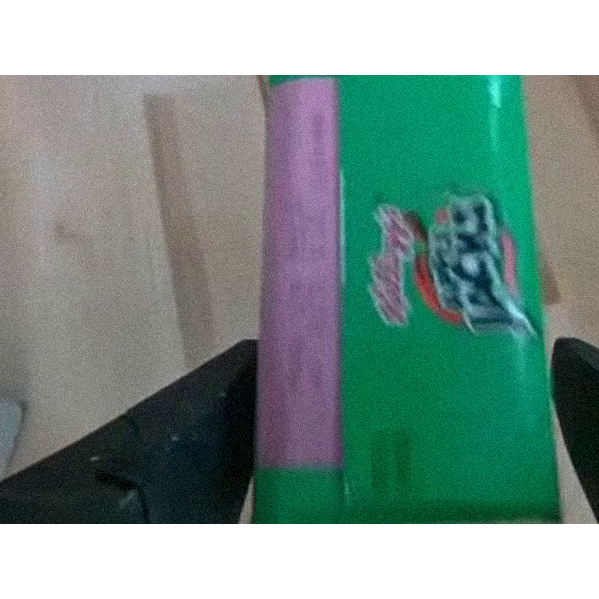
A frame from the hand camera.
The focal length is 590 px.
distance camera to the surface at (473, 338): 7.9 centimetres
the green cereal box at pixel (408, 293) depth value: 8.0 centimetres
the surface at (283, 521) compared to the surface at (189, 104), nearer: The surface at (283, 521)
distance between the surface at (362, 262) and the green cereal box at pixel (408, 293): 0.8 centimetres
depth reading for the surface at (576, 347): 9.6 centimetres
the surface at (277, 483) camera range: 7.8 centimetres
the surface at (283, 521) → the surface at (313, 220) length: 4.0 centimetres
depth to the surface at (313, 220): 8.3 centimetres
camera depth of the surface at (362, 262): 8.1 centimetres
